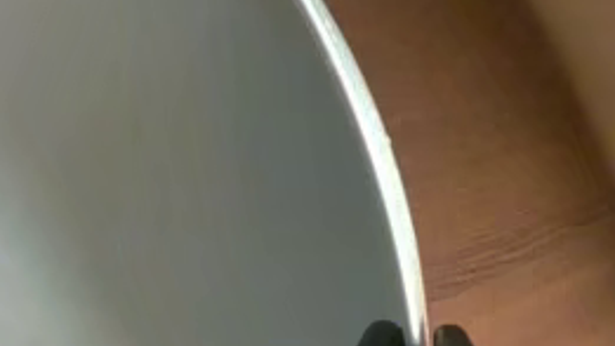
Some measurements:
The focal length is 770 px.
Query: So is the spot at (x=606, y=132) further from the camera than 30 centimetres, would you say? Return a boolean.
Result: true
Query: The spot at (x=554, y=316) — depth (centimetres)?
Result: 58.3 centimetres
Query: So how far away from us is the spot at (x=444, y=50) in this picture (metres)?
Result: 0.633 metres
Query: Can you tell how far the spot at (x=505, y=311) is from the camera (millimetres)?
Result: 556 millimetres
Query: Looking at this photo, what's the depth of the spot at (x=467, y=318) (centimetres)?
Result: 53.5 centimetres
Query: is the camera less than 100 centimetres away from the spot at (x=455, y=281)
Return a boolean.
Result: true
